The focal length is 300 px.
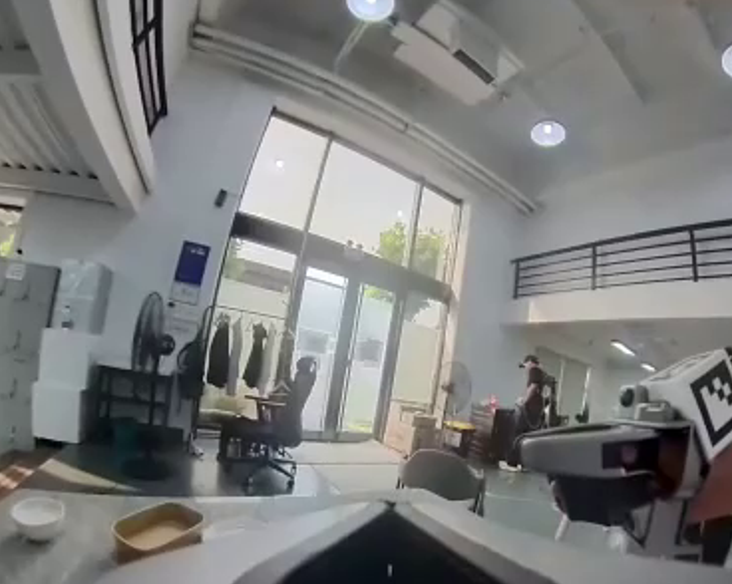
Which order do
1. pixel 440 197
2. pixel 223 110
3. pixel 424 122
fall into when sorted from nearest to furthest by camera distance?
pixel 223 110
pixel 424 122
pixel 440 197

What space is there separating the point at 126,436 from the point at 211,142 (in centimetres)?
337.4

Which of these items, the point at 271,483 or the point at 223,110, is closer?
the point at 271,483

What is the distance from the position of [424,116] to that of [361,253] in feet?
8.255

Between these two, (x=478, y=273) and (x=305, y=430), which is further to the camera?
(x=478, y=273)

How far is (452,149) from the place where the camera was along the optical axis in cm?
473.4

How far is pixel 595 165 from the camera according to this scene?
4.423m

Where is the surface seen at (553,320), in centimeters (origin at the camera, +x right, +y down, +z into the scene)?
(297.1, 35.7, 426.1)

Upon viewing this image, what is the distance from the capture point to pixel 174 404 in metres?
2.789

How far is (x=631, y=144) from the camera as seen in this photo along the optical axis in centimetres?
385.9

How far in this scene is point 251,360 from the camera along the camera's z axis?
3132mm

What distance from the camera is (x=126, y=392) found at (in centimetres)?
252.8

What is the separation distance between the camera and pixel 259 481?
2169 mm

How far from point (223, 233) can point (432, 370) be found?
3.610m

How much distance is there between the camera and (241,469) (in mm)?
2349

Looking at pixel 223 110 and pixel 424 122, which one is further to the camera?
pixel 424 122

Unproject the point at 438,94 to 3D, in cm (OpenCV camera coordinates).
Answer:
(111.1, -325.9, 456.6)

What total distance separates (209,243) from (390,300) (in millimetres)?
2597

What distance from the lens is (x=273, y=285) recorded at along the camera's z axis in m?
3.803

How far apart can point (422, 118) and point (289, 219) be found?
2686 millimetres

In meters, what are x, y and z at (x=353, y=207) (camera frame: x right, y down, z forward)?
(-0.193, -1.254, 4.498)

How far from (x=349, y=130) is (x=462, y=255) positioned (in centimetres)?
264.4

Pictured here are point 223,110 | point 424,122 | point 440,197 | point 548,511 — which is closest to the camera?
point 548,511
